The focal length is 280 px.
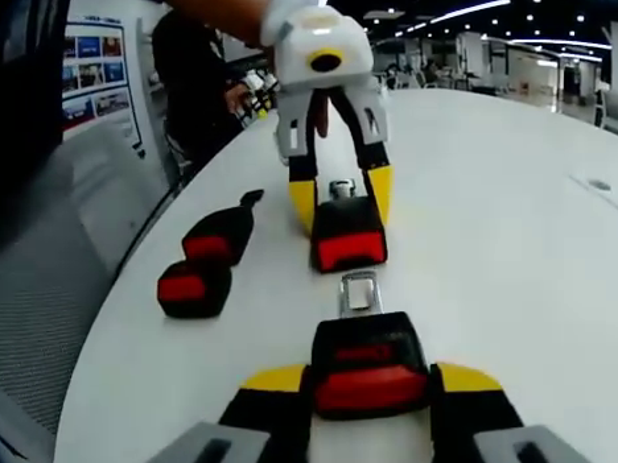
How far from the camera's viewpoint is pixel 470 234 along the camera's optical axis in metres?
0.200

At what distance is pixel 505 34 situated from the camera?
361.8cm

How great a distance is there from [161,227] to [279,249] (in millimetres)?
206

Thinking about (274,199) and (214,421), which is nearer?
(214,421)

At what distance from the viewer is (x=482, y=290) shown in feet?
0.488

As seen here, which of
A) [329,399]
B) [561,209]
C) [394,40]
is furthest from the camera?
[394,40]

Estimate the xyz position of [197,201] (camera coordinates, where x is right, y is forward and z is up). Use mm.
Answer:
(-168, 392, 45)

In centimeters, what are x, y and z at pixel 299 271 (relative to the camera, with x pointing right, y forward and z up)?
(-0.8, 20.7, -2.9)

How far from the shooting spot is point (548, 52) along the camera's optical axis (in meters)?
3.125

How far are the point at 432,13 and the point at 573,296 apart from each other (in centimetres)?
631.6

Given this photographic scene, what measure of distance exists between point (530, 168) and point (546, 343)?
303 millimetres

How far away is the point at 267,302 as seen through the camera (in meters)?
0.185

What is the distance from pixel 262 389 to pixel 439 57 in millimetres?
6377

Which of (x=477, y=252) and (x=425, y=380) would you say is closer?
(x=425, y=380)

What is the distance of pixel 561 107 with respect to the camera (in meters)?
3.250

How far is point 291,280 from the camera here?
0.200 meters

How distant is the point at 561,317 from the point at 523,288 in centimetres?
3.5

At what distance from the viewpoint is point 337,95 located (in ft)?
0.753

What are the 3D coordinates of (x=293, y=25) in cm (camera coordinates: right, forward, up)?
(-1.9, 16.3, 14.9)

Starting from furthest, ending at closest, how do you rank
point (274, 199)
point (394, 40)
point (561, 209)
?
point (394, 40) → point (274, 199) → point (561, 209)

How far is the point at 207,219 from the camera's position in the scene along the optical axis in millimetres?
246

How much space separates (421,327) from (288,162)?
166mm

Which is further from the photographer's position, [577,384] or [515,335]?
[515,335]
